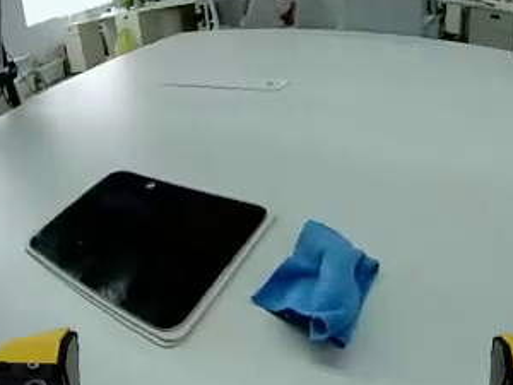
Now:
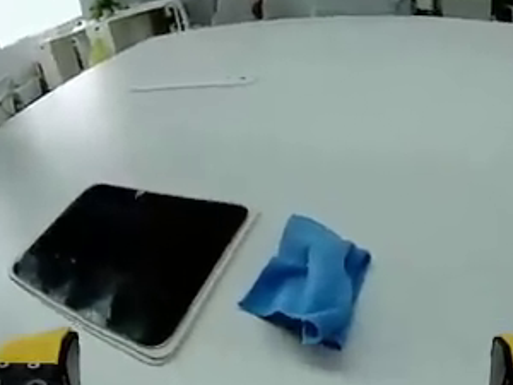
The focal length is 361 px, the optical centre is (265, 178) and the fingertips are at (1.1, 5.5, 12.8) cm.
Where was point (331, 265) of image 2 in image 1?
[343, 270]
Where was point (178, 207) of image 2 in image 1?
[199, 202]
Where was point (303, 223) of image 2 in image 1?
[318, 228]
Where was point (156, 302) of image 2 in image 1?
[172, 287]
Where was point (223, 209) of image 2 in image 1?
[242, 208]
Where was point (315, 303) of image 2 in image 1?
[325, 303]
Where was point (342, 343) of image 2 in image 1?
[347, 342]
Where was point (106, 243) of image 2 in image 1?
[126, 228]
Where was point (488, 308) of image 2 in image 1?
[486, 324]
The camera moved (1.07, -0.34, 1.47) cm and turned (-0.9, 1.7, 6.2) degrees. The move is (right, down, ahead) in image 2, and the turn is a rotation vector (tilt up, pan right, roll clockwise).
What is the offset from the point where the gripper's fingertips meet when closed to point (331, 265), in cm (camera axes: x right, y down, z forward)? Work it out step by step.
Same point in image 1: (343, 270)
Lens distortion: too large to triangulate
Depth by eye ≈ 22.3 cm
Right of the camera ≈ 4.2 cm
Down from the camera ≈ 5.6 cm
Offset = (right, down, depth) - fingertips = (4.2, 5.6, 22.3) - (1.1, 5.5, 12.8) = (3.1, 0.1, 9.5) cm
Would the fingertips close on that exact spot? no
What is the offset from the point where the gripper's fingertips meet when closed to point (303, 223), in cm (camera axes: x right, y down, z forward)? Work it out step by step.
Same point in image 1: (318, 228)
Lens distortion: small
Without the rotation = (318, 228) rotated by (0.9, -1.7, -6.2) degrees = (312, 217)
Parallax in x = 312 - 303 = 9 px, too small to triangulate
Depth by eye ≈ 26.5 cm
Right of the camera = (x - centre x) × depth / focal length = (303 - 265) × 26.5 / 361 = 2.8 cm
Down from the camera = (y - centre y) × depth / focal length = (223 - 178) × 26.5 / 361 = 3.3 cm
Offset = (right, down, depth) - fingertips = (2.8, 3.3, 26.5) - (1.1, 5.5, 12.8) = (1.7, -2.2, 13.7) cm
Would the fingertips close on that exact spot? no
